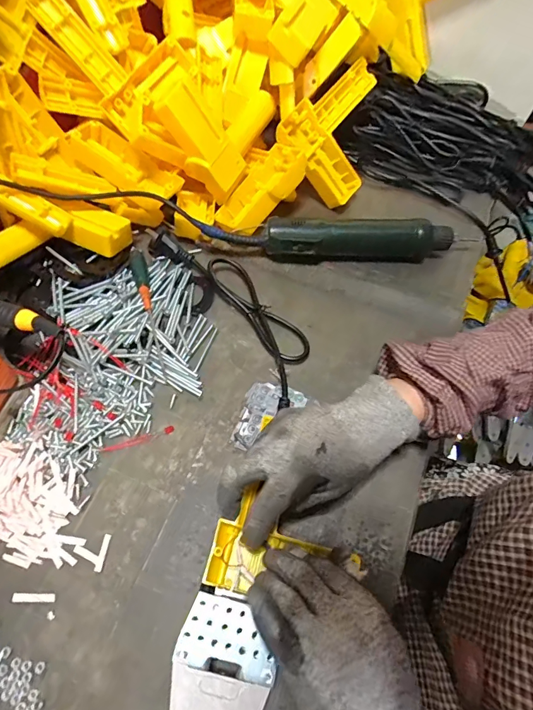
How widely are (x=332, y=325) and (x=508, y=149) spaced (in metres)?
0.351

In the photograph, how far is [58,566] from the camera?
1.031ft

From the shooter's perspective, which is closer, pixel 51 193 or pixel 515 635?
pixel 515 635

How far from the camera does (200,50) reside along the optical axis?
19.19 inches

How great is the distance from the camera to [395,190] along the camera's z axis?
21.48 inches

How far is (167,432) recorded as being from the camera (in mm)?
375

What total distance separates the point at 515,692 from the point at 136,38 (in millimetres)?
690

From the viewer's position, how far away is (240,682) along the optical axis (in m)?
0.260

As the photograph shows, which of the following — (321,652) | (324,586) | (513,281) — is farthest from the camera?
(513,281)

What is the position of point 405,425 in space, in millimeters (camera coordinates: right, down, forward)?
(110, 56, 320)

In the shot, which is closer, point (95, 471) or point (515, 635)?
point (515, 635)

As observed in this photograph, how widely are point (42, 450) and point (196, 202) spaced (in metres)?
0.327

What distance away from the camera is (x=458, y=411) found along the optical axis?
12.86 inches

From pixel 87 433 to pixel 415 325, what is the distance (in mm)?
344

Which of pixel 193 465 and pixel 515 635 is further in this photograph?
pixel 193 465

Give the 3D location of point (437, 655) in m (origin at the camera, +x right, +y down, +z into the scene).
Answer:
(0.168, 0.296, 0.383)

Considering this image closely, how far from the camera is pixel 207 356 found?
0.419m

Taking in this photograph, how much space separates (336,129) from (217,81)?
15.3cm

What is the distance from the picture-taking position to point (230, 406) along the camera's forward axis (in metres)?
0.393

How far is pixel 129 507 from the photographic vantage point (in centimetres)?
34.1

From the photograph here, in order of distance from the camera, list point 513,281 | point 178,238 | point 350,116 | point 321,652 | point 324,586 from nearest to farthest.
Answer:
point 321,652 → point 324,586 → point 178,238 → point 350,116 → point 513,281

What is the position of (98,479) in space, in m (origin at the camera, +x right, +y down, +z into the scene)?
(-0.147, 0.111, 0.350)

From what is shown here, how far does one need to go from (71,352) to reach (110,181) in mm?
197
